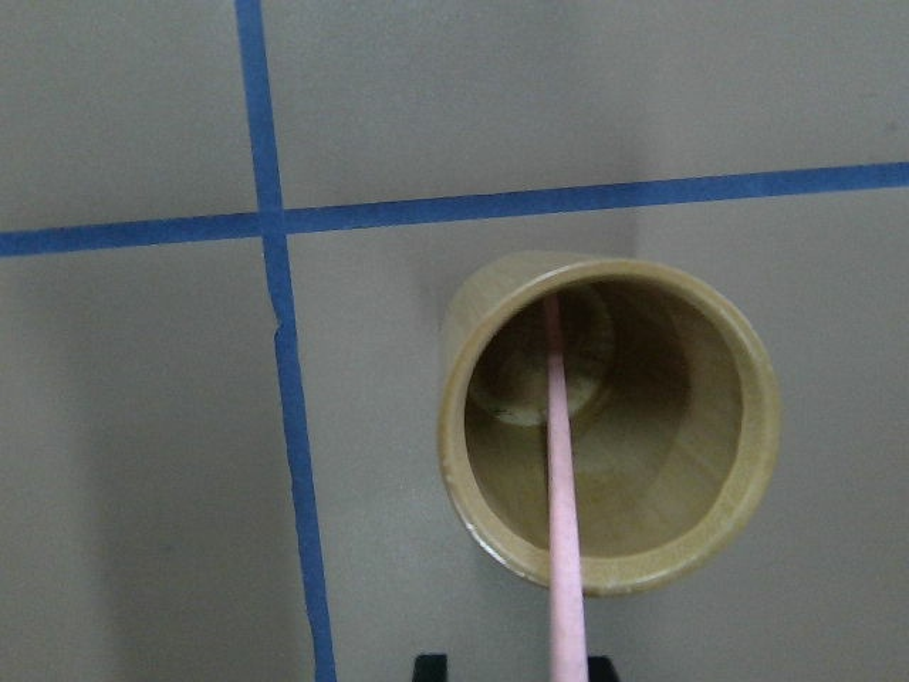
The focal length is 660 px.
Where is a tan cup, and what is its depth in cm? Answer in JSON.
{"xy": [668, 451], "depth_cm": 20.5}
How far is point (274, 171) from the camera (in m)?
0.27
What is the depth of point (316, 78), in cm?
26.5
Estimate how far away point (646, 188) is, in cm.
27.7
